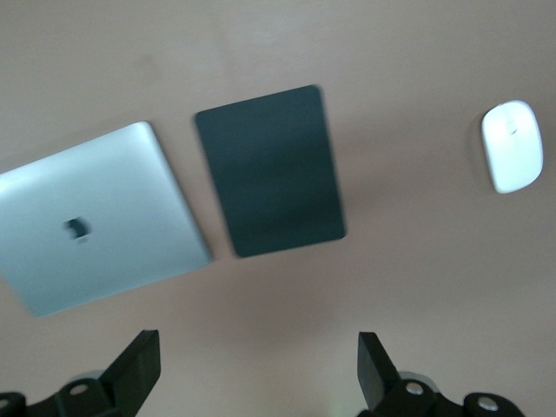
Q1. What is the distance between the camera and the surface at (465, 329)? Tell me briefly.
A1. The surface at (465, 329) is at a depth of 20.7 in.

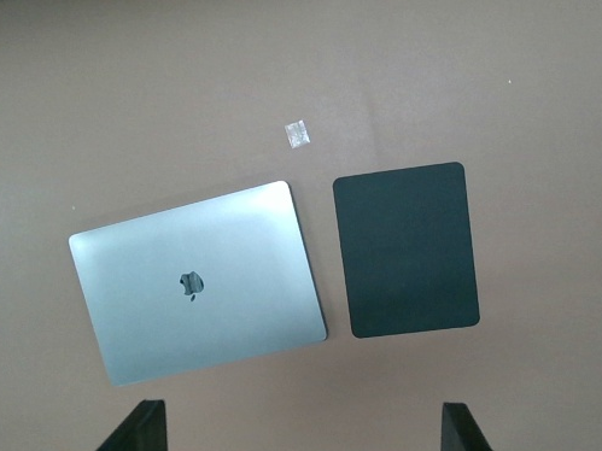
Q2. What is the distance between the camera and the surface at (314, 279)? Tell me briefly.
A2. The surface at (314, 279) is at a depth of 23.4 in.

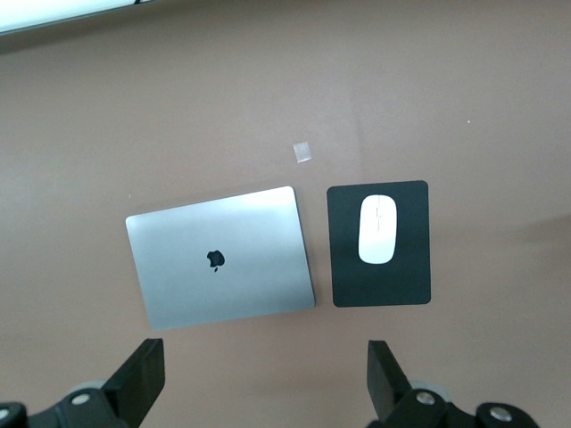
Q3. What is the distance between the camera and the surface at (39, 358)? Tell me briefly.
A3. The surface at (39, 358) is at a depth of 26.2 in.

